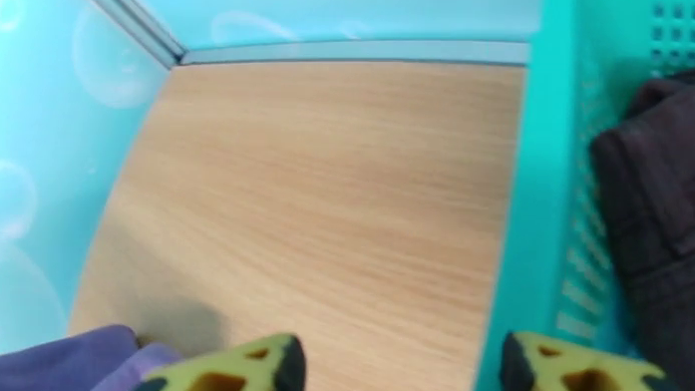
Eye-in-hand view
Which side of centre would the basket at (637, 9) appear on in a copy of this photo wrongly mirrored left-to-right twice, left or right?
Right.
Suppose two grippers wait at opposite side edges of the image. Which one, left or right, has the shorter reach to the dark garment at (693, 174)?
Right.
